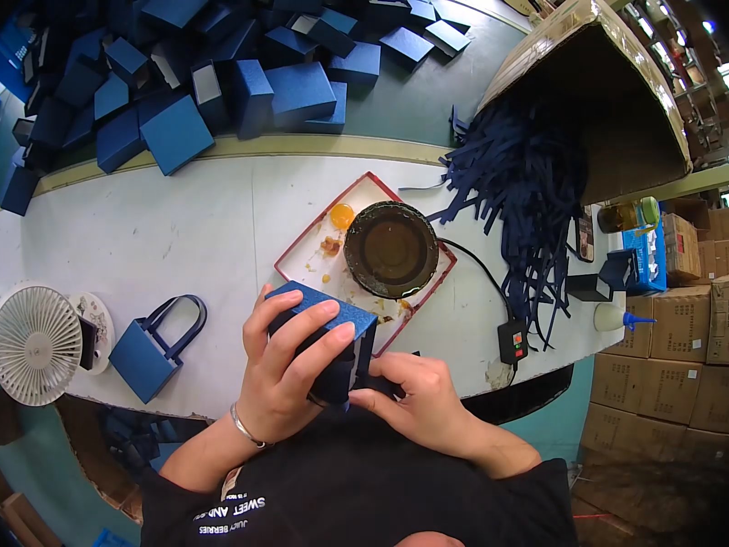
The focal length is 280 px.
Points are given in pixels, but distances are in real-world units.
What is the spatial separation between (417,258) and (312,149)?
228mm

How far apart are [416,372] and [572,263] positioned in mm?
537

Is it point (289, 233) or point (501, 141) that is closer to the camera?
point (289, 233)

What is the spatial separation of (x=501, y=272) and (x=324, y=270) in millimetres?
307

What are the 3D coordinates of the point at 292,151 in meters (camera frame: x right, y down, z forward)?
(-0.107, -0.184, 0.384)

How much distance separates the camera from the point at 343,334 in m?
0.187

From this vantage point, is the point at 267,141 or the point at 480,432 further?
the point at 267,141

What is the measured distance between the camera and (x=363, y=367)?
9.75 inches

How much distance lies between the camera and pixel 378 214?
32.8cm

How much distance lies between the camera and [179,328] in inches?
12.85

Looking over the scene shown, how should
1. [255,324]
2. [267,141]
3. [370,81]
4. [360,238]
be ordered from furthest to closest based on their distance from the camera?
[370,81]
[267,141]
[360,238]
[255,324]

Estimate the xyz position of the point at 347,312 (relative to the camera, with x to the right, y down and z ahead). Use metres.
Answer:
(-0.013, 0.030, 0.216)

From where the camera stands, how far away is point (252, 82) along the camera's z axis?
287 millimetres

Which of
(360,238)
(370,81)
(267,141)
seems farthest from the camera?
(370,81)

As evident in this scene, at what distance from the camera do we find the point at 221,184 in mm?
358

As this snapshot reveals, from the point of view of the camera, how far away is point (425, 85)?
461 mm

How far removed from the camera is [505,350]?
1.446 ft

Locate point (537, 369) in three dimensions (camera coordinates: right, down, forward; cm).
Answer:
(35.9, 19.5, 47.6)

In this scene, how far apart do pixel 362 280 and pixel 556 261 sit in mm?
446

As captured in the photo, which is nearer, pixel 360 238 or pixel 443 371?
pixel 443 371

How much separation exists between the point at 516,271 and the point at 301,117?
439mm

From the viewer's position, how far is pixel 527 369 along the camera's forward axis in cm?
46.8

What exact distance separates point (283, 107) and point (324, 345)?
31.3 centimetres
